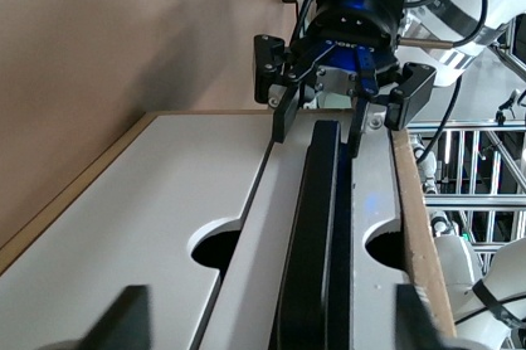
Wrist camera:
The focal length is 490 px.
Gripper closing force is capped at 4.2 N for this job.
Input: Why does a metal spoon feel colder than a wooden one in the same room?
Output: Metal conducts heat away from your hand faster than wood does.
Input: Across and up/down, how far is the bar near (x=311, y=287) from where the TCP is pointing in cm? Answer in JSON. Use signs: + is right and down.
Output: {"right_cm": 1.3, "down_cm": -0.8}
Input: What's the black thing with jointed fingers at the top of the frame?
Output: It's a robot gripper mounted on the end of an arm.
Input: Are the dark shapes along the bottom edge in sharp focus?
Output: No, they're blurry compared with the rest of the scene.
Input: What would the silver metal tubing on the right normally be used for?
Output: Building a support frame or structure
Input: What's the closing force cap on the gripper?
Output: 4.2 N
